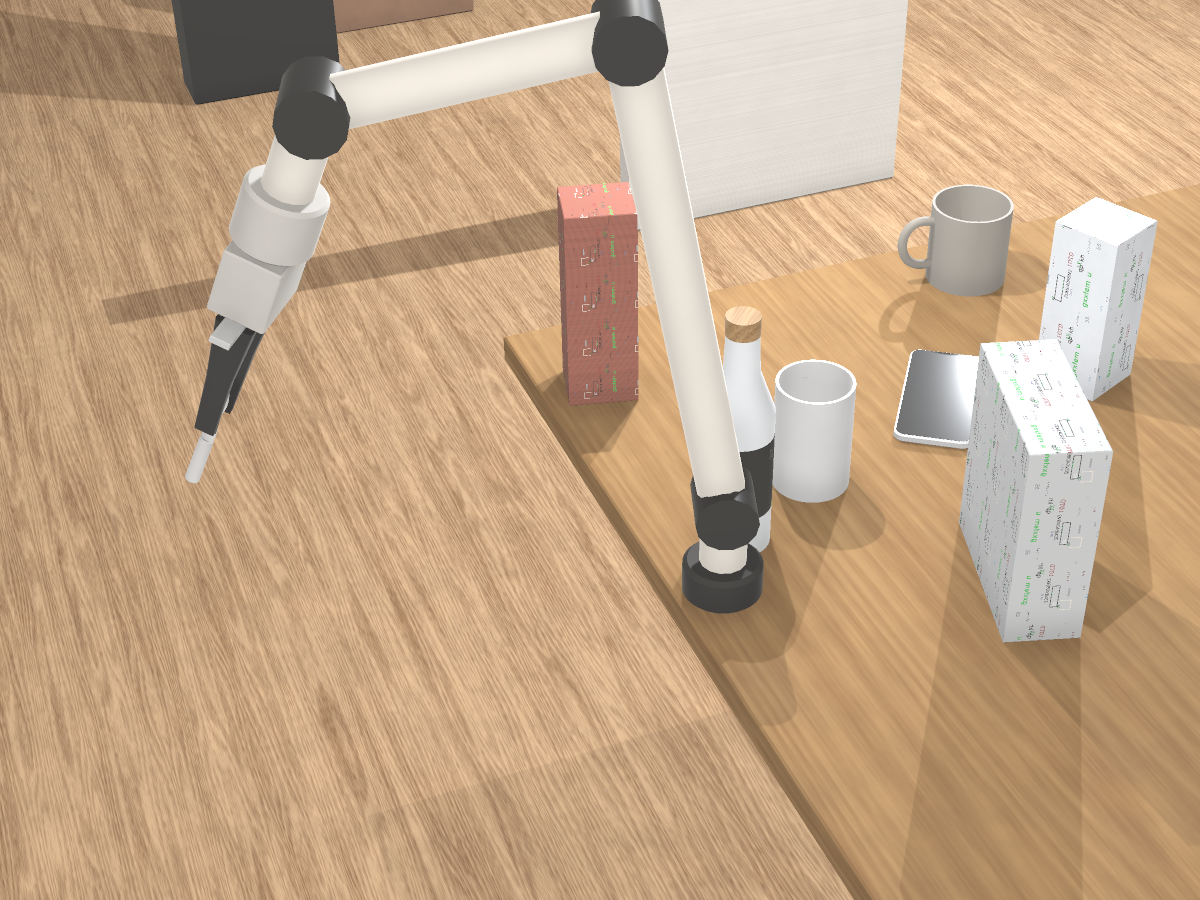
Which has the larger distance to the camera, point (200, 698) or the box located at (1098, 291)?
Point (200, 698).
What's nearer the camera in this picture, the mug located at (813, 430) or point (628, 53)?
Point (628, 53).
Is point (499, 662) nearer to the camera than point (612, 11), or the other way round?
Point (612, 11).
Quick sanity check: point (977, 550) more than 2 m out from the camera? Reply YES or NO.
NO.
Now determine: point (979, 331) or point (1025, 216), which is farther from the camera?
Point (1025, 216).
